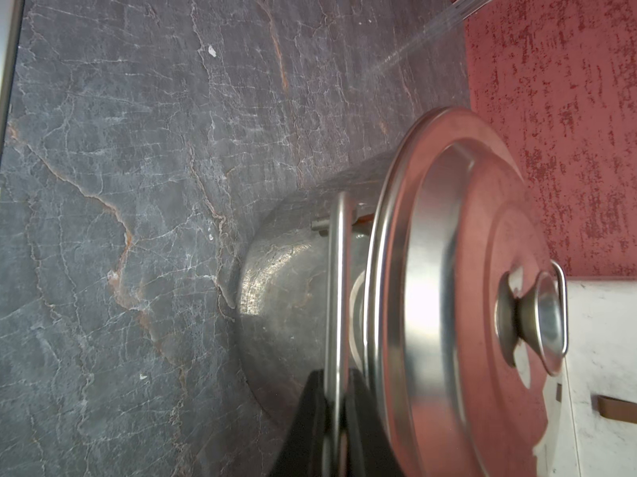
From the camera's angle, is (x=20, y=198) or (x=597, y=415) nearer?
(x=20, y=198)

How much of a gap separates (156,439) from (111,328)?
0.265 ft

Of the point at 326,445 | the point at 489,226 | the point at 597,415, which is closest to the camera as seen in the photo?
the point at 326,445

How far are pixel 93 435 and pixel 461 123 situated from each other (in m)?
0.289

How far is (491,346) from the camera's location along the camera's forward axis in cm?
12.1

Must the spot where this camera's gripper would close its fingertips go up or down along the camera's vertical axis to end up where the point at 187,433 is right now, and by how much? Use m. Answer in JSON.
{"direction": "down", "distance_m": 0.087}

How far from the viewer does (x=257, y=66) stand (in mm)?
275

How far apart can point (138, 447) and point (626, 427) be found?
49.0 cm

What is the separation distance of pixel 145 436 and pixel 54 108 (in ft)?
0.698

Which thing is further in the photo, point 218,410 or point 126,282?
point 218,410

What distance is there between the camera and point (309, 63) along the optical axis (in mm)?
318

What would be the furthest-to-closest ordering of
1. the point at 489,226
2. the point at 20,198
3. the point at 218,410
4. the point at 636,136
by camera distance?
the point at 636,136 > the point at 218,410 > the point at 20,198 > the point at 489,226

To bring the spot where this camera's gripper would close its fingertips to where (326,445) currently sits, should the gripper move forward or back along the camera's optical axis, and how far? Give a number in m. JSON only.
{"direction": "back", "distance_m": 0.021}

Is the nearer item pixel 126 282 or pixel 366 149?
pixel 126 282

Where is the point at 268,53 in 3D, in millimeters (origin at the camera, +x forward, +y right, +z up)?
(284, -52, 183)

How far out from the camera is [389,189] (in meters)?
0.117

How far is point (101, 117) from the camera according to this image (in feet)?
0.640

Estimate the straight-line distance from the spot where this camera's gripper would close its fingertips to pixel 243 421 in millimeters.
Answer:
182

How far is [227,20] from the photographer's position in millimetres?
260

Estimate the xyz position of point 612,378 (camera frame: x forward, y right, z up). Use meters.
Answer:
(0.299, 0.348, -0.155)

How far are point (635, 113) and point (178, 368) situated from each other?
75.5 cm

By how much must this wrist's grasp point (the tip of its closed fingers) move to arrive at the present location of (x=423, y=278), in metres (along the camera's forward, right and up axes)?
(0.013, 0.038, 0.034)

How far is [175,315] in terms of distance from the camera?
8.32 inches

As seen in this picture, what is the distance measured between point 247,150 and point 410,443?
243 millimetres

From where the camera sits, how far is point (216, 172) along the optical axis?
9.45 inches

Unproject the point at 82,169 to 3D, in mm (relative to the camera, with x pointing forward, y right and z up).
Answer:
(186, -157, 43)

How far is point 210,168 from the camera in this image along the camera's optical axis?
9.35 inches
